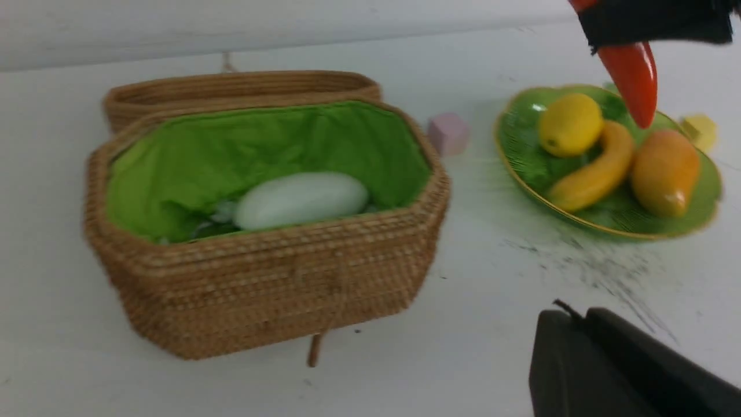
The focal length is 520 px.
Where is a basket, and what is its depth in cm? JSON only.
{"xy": [224, 294], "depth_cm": 37.1}
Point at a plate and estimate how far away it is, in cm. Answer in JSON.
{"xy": [616, 216], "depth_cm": 55.9}
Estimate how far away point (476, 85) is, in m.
0.757
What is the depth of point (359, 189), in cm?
49.5
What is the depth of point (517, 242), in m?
0.549
